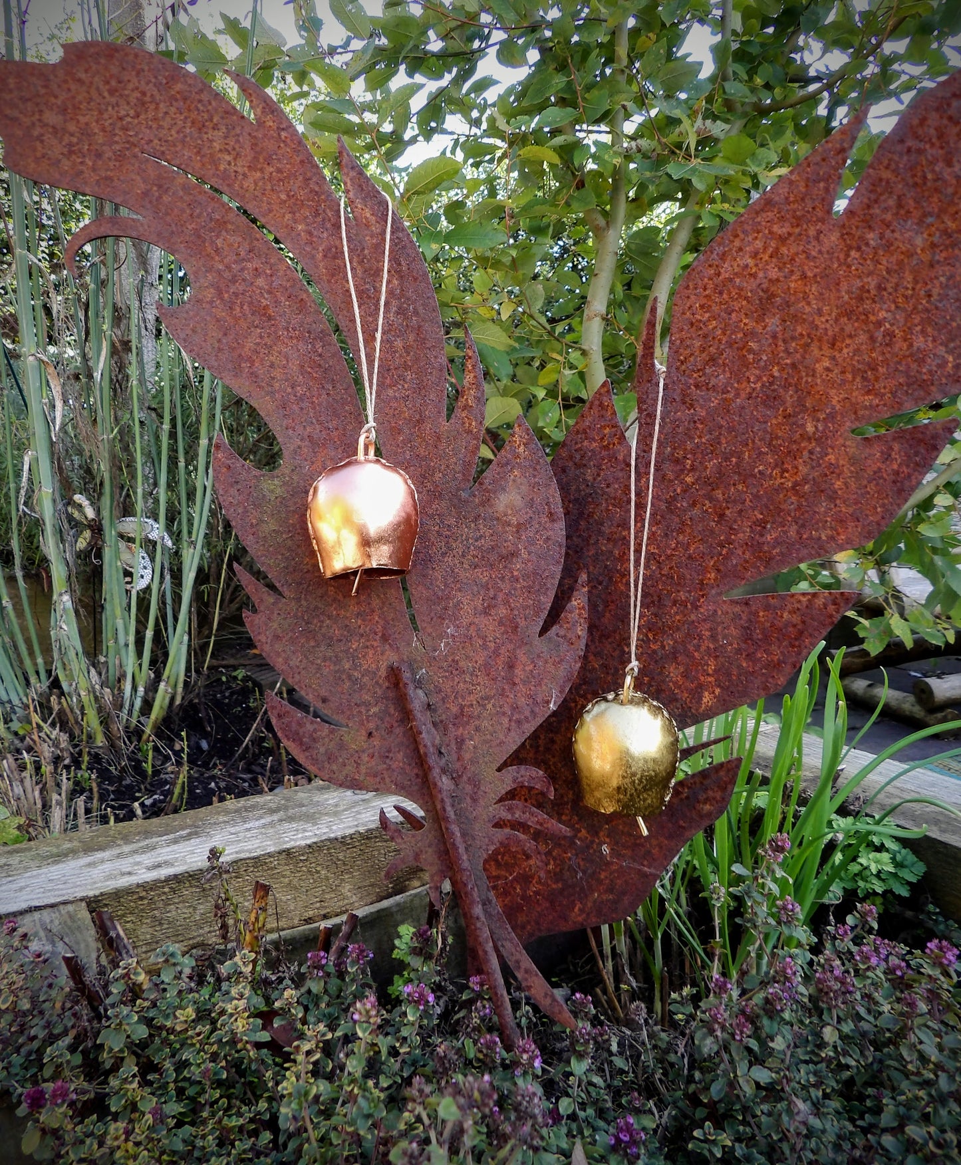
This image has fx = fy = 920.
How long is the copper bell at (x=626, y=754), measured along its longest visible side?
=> ~7.9 centimeters.
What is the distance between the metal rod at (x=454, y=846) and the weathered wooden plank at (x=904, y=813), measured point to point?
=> ~37.1 centimeters.
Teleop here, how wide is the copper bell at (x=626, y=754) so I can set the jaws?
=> ~5.1 centimeters.
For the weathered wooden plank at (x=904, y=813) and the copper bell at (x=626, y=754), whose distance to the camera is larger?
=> The weathered wooden plank.
